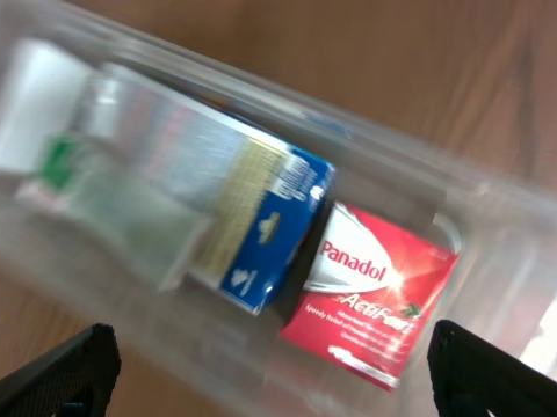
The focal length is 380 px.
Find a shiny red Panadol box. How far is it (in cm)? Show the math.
Location: (381, 271)
Edge pixels: (333, 362), (398, 227)
Size in pixels = √((398 - 333)² + (362 - 227)²) = 150 px
Real size ≈ 8.3 cm
Depth = focal length × real size / size in pixels = 380 × 8.3 / 150 = 21.0 cm
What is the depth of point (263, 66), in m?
0.263
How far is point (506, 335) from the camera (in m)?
0.220
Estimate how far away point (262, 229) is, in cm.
22.7
